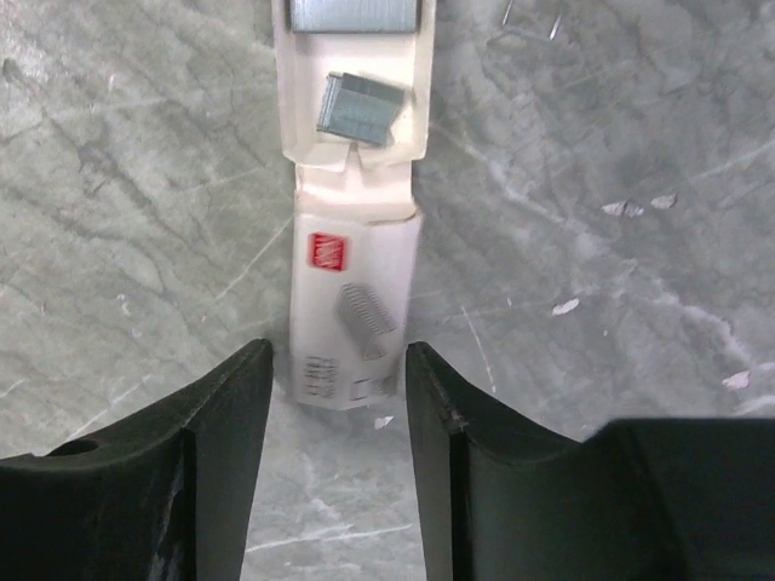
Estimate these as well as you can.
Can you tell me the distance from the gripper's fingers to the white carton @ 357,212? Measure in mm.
47 millimetres
